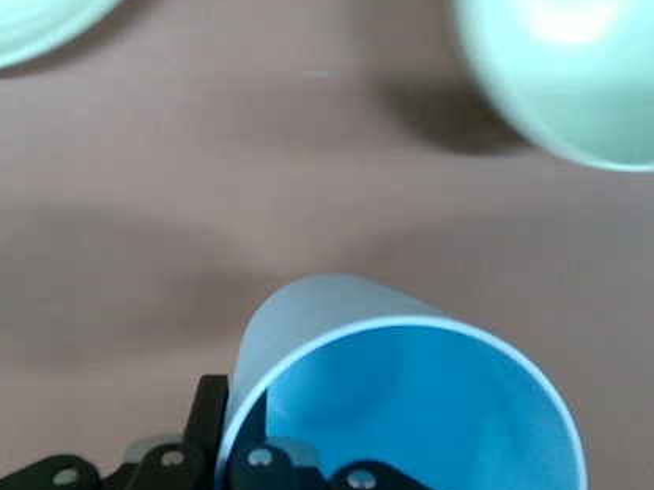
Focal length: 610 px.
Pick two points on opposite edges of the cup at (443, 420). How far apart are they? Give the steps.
Real size ≈ 7.2 cm
Edge pixels: (223, 424), (570, 418)
Size in pixels = sqrt((570 - 223)^2 + (424 - 418)^2) = 347 px
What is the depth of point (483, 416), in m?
0.16
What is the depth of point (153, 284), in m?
0.27
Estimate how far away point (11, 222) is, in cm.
25.9
